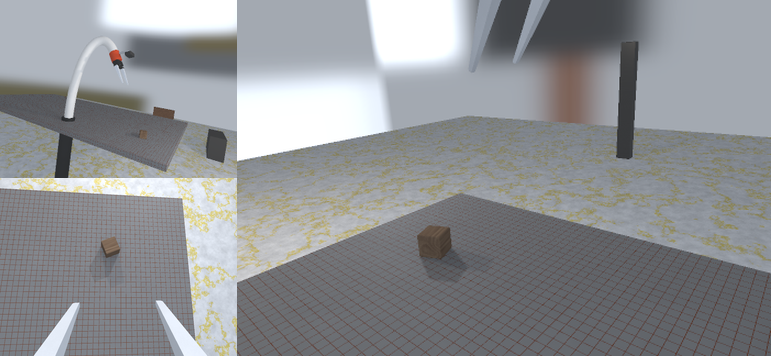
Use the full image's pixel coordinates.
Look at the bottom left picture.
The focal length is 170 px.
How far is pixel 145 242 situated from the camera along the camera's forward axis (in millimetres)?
497

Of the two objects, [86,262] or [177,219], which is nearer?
[86,262]

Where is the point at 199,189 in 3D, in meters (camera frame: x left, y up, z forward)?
(-0.629, 0.600, 1.302)

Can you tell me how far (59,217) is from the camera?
491mm

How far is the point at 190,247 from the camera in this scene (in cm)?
118.8

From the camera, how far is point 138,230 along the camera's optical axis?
1.653 ft

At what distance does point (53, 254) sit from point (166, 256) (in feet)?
1.066

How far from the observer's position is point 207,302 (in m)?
1.112

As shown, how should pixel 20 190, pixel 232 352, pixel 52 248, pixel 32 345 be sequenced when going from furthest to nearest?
pixel 232 352
pixel 20 190
pixel 52 248
pixel 32 345

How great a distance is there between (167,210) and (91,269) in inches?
11.84

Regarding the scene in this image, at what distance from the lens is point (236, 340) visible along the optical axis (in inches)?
42.24

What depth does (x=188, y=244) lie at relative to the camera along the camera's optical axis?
1191 mm

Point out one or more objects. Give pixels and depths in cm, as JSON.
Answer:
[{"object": "block", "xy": [110, 247], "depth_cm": 44.3}]

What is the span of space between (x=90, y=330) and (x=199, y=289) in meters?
0.927

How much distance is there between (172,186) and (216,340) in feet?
3.670

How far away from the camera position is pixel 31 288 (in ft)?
1.447

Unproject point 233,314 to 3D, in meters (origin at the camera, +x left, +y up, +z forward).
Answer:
(-0.761, -0.317, 1.108)

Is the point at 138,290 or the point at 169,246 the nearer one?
the point at 138,290
